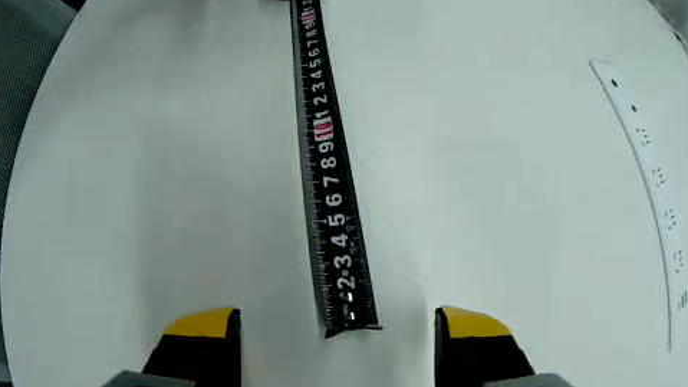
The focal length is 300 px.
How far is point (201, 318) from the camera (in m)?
0.088
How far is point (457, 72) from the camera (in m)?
0.197
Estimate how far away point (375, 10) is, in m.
0.219
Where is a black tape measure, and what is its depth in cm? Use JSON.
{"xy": [331, 207], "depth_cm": 14.4}
